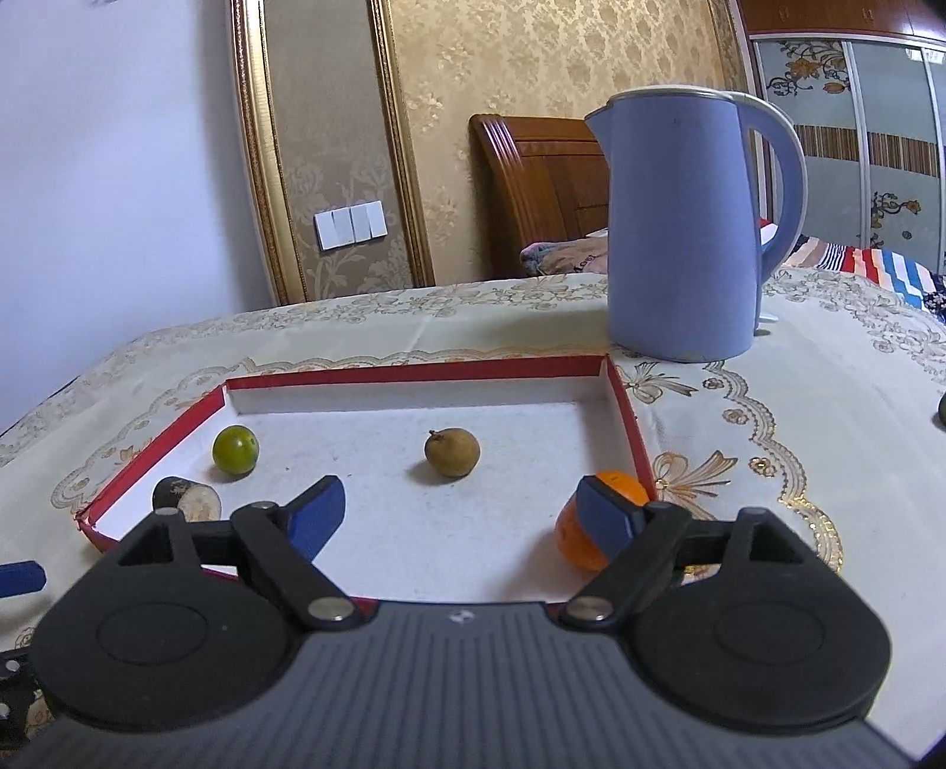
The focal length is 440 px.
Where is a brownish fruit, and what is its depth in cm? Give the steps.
Pixel: (451, 449)
Edge pixels: (424, 452), (480, 452)
Apparent size = 480 - 424 = 56 px
True size ≈ 3.1 cm
Depth = focal length × true size / apparent size = 440 × 3.1 / 56 = 24.4 cm
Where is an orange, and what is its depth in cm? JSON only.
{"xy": [576, 546], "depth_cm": 16.0}
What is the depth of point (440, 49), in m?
1.025
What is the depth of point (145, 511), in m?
0.244
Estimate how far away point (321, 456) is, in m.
0.289
